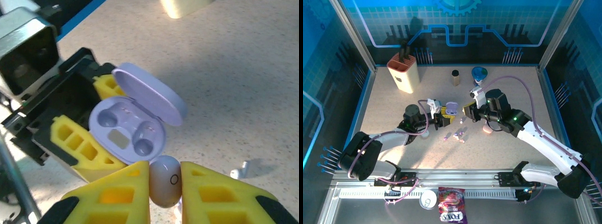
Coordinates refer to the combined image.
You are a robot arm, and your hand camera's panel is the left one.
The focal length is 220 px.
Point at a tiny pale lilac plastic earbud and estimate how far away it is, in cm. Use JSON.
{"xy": [164, 179], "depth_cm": 8.5}
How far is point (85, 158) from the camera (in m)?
0.15
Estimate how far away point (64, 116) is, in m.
0.16
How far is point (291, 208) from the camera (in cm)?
28.0
